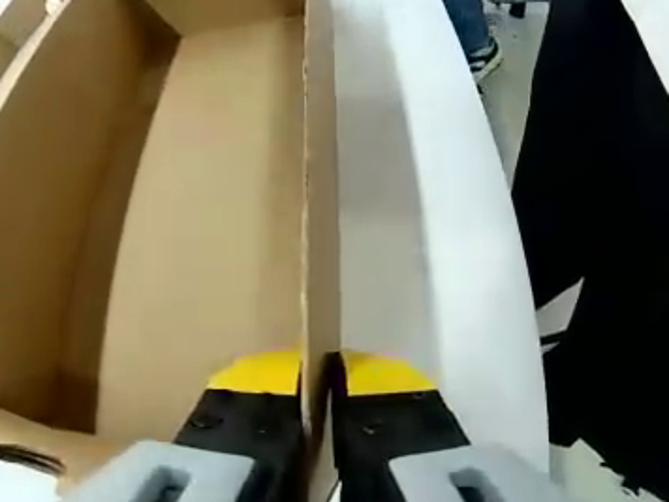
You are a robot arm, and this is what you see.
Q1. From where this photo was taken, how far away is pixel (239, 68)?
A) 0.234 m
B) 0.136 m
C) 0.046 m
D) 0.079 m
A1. A)

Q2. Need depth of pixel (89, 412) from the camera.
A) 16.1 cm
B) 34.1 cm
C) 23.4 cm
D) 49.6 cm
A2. A)

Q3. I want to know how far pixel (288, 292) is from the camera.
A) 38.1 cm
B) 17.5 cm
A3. B)

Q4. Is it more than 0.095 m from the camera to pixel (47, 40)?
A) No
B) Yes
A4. B)

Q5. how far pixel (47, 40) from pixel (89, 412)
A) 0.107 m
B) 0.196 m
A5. B)

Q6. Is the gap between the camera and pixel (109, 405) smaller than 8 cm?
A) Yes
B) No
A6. B)

